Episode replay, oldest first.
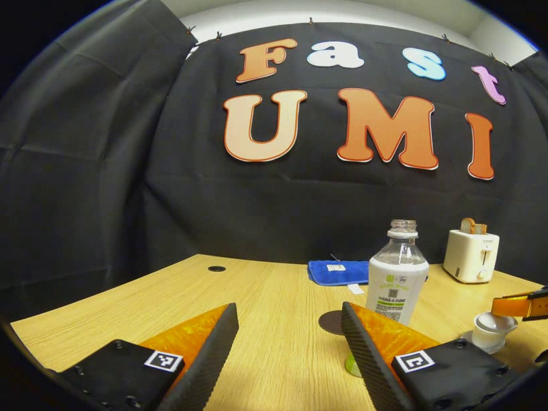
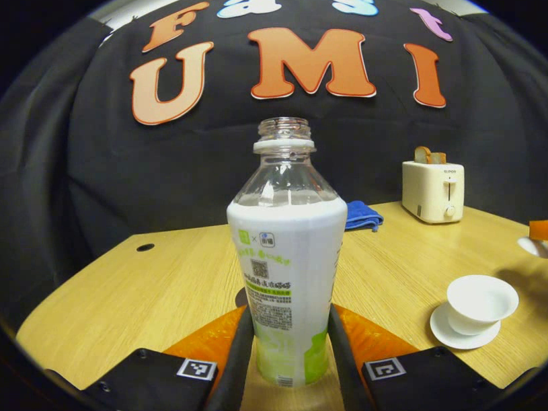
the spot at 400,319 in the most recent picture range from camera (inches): 6.3
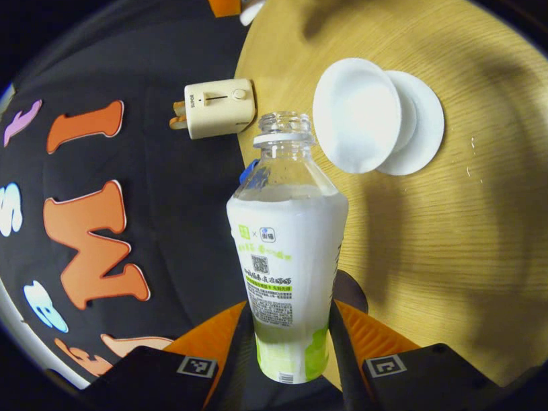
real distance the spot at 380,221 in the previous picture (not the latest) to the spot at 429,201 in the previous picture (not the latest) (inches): 5.1
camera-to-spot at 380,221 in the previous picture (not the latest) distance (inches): 17.6
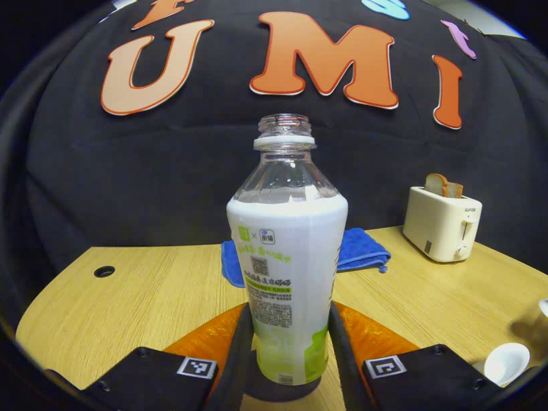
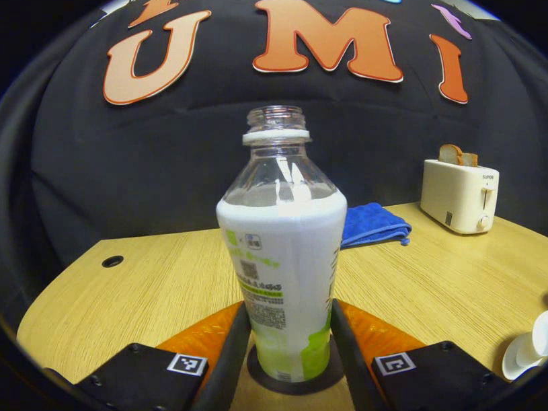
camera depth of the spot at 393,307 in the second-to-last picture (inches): 9.5
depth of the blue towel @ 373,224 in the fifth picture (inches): 14.2
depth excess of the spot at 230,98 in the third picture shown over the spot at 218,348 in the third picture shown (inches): 12.2
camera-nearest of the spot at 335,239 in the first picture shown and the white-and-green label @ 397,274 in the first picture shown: white-and-green label @ 397,274 in the first picture shown
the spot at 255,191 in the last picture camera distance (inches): 3.4
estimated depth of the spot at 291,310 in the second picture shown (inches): 3.6
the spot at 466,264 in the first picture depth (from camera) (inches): 14.9
